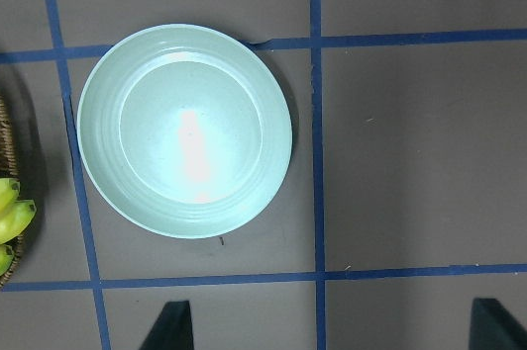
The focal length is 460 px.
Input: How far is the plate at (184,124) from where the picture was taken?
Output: approximately 44.0 cm
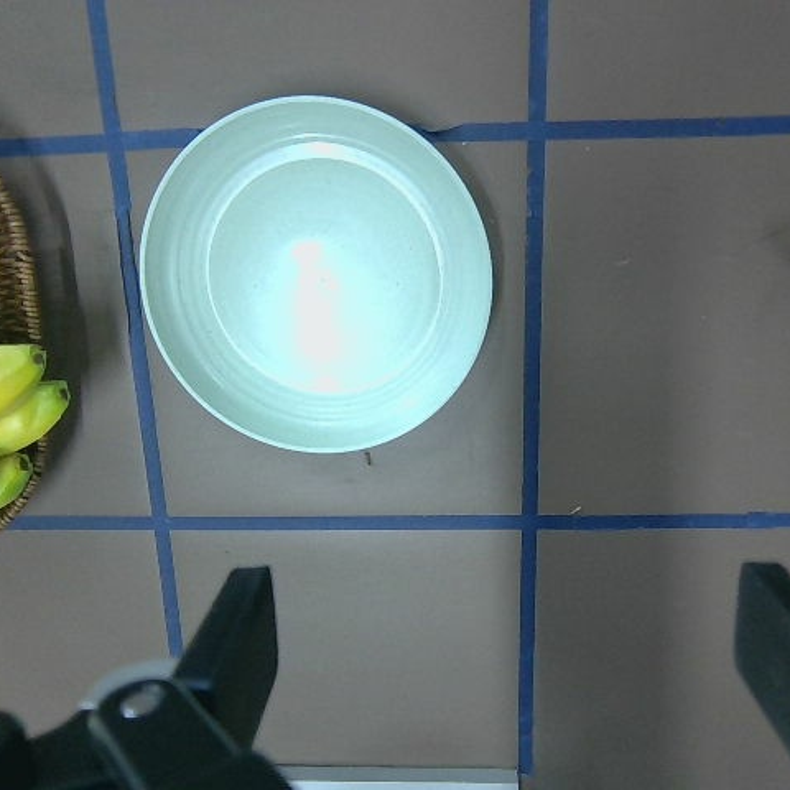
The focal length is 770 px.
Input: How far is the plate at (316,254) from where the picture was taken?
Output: approximately 44.0 cm
